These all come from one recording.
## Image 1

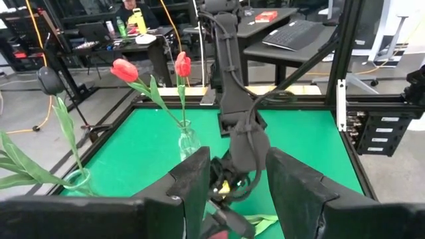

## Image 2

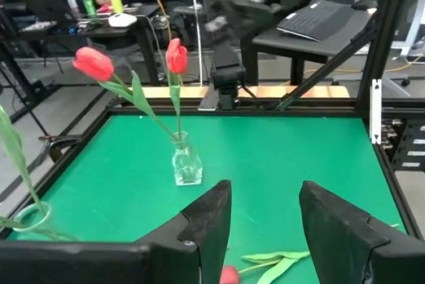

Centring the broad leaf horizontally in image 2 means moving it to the left.
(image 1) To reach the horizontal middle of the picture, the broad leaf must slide right.
